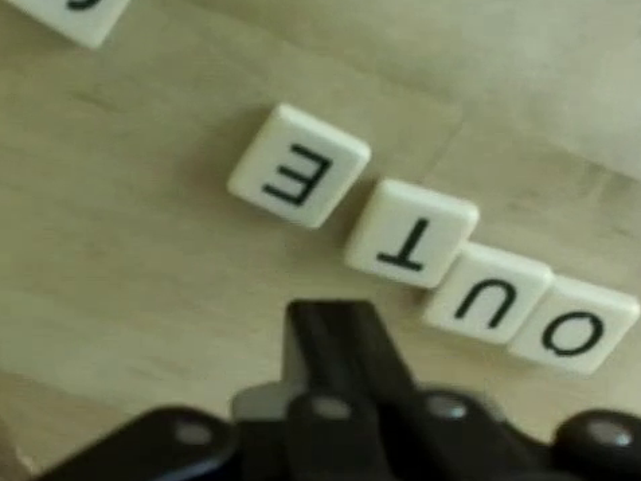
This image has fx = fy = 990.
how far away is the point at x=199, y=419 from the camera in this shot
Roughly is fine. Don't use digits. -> Twelve centimetres.
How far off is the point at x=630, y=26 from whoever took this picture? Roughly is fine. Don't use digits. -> Seventeen centimetres.
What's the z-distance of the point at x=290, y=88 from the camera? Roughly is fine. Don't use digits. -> Seventeen centimetres.
